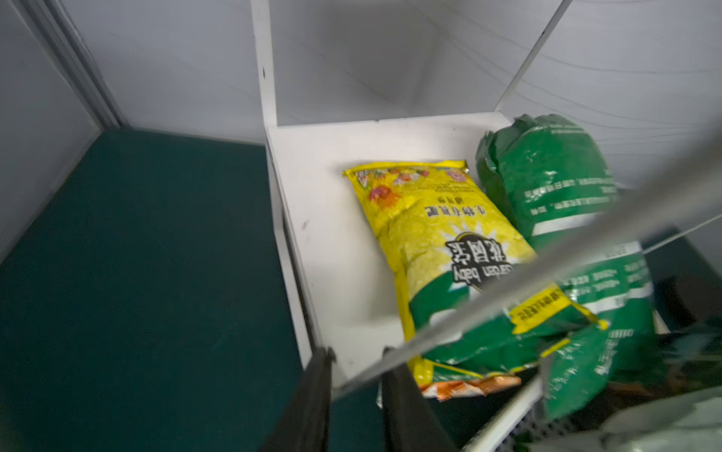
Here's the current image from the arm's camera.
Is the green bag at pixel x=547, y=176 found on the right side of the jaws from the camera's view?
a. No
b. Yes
b
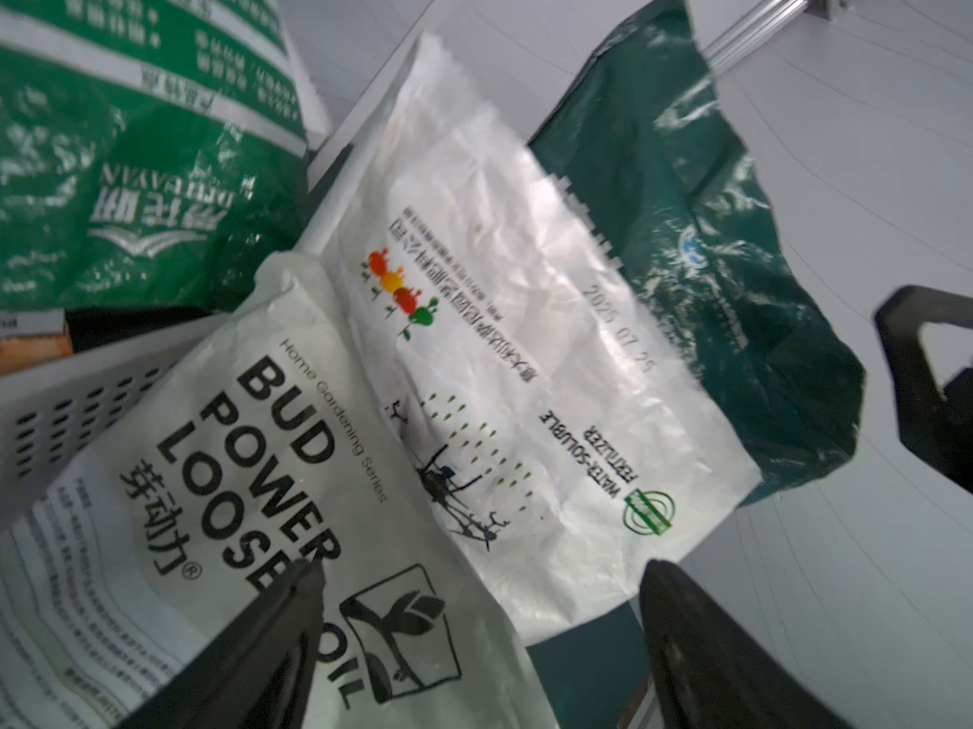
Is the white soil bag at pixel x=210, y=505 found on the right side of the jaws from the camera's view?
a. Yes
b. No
b
